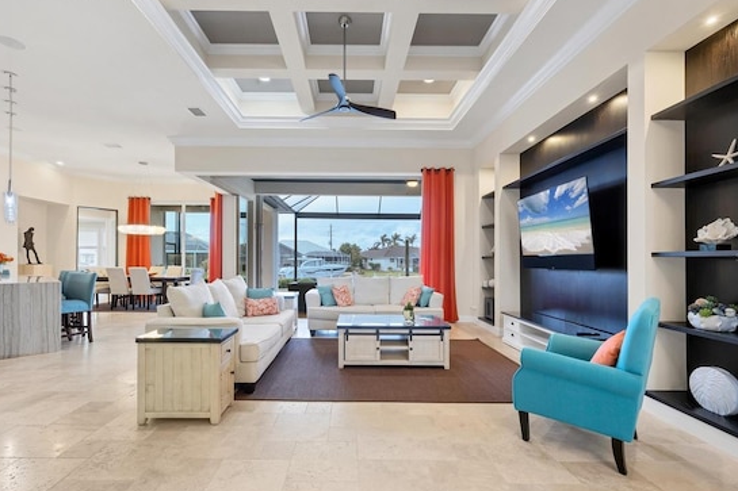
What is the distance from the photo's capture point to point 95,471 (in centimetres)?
214

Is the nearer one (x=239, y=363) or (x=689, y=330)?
(x=689, y=330)

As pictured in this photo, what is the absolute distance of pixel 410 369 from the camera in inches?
168

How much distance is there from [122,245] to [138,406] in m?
9.43

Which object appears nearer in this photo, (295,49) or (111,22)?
(111,22)

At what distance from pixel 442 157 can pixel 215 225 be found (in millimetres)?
5639

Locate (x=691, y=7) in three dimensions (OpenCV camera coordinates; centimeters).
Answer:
(208, -154, 283)

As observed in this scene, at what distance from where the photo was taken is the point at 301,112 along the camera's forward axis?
6574 millimetres

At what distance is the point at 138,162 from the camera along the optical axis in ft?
29.2

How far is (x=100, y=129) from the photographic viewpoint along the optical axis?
6621mm

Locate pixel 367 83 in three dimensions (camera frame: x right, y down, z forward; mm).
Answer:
(-30, -2253, 5844)

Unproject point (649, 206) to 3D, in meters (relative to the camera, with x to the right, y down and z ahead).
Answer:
(2.05, -0.29, 3.16)

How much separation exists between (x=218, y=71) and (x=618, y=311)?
16.3 ft

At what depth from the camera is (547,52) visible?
14.3 feet

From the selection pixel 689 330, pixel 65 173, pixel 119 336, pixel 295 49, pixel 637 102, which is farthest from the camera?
pixel 65 173

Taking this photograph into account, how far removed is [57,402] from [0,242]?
6.60m

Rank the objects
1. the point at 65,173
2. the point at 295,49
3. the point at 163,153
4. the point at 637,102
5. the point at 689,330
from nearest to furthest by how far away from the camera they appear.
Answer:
the point at 689,330, the point at 637,102, the point at 295,49, the point at 163,153, the point at 65,173

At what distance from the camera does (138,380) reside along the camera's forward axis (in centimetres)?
275

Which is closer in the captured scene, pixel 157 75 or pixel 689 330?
pixel 689 330

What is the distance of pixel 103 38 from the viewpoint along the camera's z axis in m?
3.88

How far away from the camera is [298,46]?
173 inches

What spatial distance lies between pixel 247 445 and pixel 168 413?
0.69 meters

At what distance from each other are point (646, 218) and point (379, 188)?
265 inches
